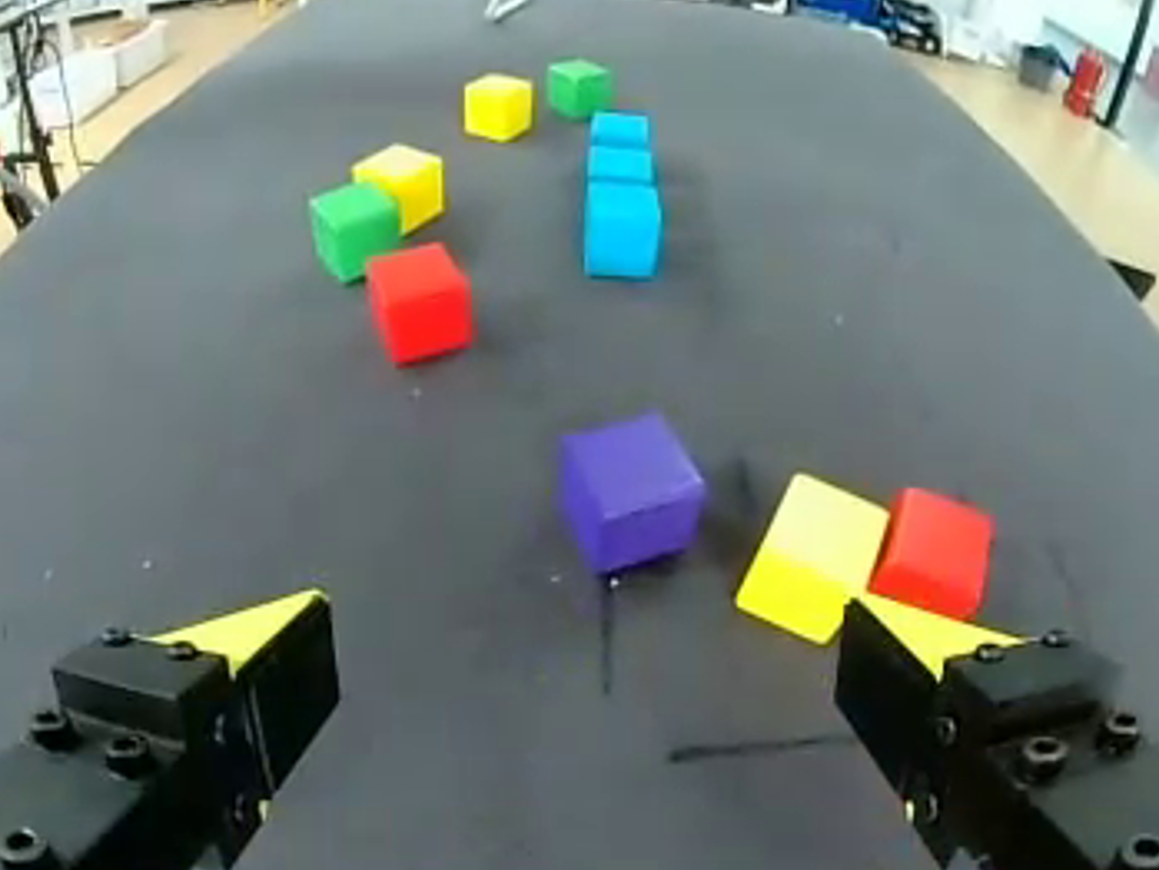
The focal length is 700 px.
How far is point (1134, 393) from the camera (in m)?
0.279
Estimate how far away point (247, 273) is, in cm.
28.3
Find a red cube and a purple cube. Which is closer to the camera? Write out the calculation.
Red cube: at (416, 283), depth ~ 23.7 cm
Purple cube: at (632, 483), depth ~ 18.0 cm
Compare the depths: 18.0 < 23.7
Answer: purple cube
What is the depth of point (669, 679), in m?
0.169
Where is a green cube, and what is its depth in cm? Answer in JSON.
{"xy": [350, 217], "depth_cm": 26.9}
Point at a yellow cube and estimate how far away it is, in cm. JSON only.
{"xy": [815, 556], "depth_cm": 16.7}
